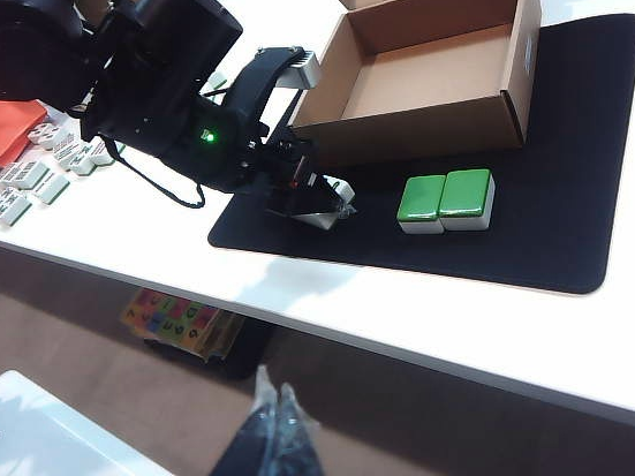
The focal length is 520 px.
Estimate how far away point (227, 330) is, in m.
1.298
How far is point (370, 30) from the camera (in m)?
0.583
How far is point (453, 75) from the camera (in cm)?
52.2
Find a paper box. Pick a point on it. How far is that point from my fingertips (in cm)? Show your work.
Where the fingertips would meet: at (276, 401), depth ~ 9.6 cm
Paper box: at (428, 60), depth ~ 55.8 cm
Forward = object depth - fingertip depth = 55.8 - 9.6 = 46.2 cm
Right of the fingertips ~ 11.8 cm
Down from the fingertips ~ -18.3 cm
Distance = sqrt(forward**2 + right**2 + down**2) = sqrt(46.2**2 + 11.8**2 + (-18.3)**2) = 51.1 cm
